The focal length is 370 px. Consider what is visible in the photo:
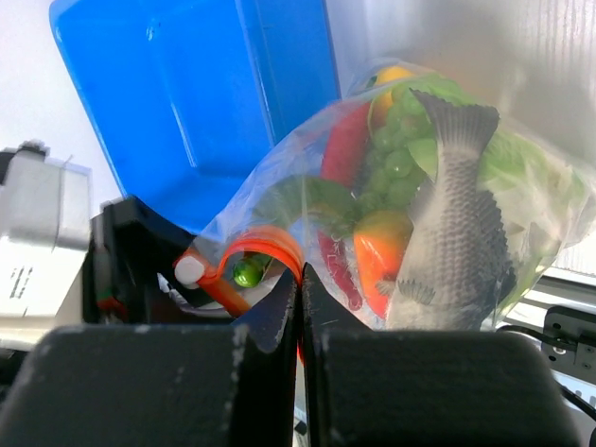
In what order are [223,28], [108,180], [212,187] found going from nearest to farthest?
1. [223,28]
2. [212,187]
3. [108,180]

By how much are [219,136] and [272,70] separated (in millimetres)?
280

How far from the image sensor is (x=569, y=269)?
319 millimetres

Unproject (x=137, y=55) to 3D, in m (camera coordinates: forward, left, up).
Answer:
(0.557, 0.249, 0.261)

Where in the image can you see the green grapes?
(396, 158)

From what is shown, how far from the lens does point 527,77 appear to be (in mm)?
279

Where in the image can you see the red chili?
[344, 144]

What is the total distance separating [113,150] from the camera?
1.835ft

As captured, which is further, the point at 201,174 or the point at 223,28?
the point at 201,174

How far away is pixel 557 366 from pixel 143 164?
0.614 metres

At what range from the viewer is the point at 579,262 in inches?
12.26

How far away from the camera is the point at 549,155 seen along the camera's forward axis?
0.282m

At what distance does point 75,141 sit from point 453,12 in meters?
0.735

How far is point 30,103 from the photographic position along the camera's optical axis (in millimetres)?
678

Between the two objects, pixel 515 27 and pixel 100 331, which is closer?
pixel 100 331

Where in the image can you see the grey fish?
(458, 233)

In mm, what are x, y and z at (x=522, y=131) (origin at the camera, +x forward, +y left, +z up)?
(291, -183, 75)

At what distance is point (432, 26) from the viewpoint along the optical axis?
1.007ft

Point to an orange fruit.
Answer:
(382, 248)

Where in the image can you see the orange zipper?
(269, 245)

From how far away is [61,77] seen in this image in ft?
2.321

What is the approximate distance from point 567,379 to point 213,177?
1.760 feet
